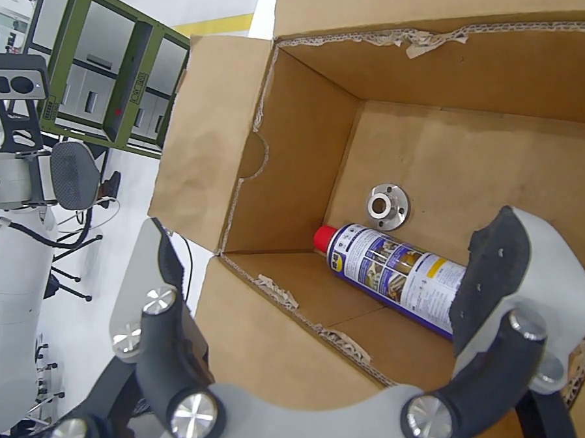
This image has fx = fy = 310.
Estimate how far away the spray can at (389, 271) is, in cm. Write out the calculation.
Real size ≈ 6.1 cm
Edge pixels: (377, 298), (404, 243)
Size in the image = √((404 - 377)² + (298 - 243)²) = 61 px
Depth = focal length × real size / size in the image = 310 × 6.1 / 61 = 31.0 cm
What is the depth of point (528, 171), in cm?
28.3
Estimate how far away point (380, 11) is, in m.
0.216
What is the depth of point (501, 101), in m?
0.271
